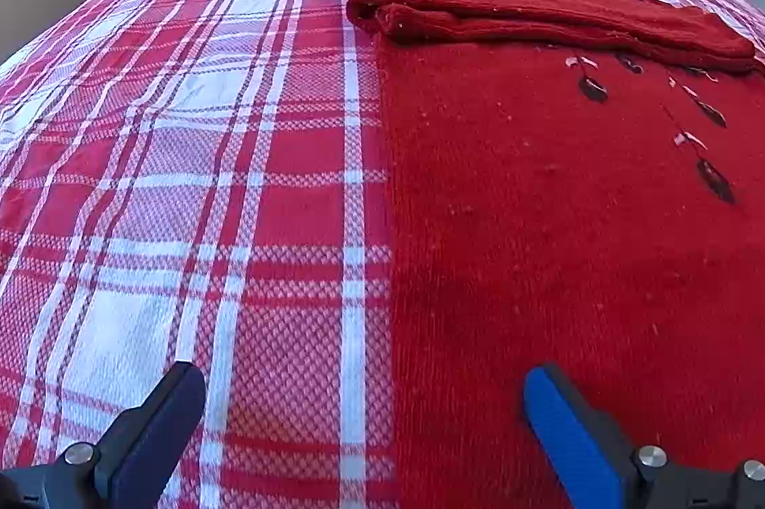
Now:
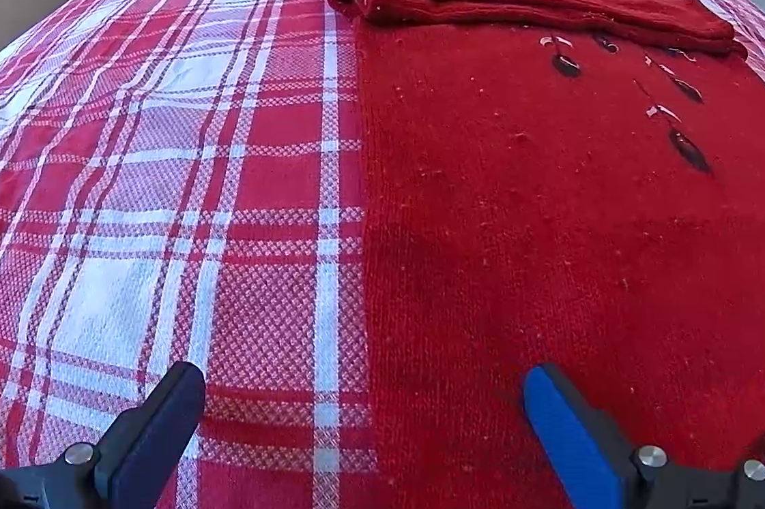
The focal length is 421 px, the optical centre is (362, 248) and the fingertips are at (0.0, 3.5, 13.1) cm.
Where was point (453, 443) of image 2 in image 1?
[477, 494]
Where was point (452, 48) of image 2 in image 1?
[475, 68]
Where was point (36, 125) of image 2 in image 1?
[43, 140]
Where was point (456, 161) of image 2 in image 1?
[484, 194]
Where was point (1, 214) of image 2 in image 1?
[7, 236]
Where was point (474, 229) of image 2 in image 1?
[505, 270]
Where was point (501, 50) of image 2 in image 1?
[526, 71]
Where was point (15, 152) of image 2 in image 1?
[21, 169]
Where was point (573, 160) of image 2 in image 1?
[602, 192]
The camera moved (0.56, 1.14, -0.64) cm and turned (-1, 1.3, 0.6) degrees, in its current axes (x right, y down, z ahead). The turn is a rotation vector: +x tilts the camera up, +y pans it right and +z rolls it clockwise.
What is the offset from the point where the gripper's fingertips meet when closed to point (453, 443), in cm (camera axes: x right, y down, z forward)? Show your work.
In image 1: (477, 494)
Lens distortion: too large to triangulate
Depth: about 9.9 cm
Right of the camera: about 2.4 cm
Down from the camera: about 5.1 cm
Offset = (right, down, depth) - fingertips = (2.4, 5.1, 9.9) - (0.0, 3.5, 13.1) = (2.4, 1.6, -3.2) cm
Between the fingers? maybe
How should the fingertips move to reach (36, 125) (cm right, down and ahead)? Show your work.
In image 1: (43, 140)
Lens distortion: too large to triangulate
Depth: about 20.4 cm
Right of the camera: about -21.2 cm
Down from the camera: about -8.1 cm
Offset = (right, down, depth) - fingertips = (-21.2, -8.1, 20.4) - (0.0, 3.5, 13.1) = (-21.2, -11.6, 7.3) cm
Between the fingers? no
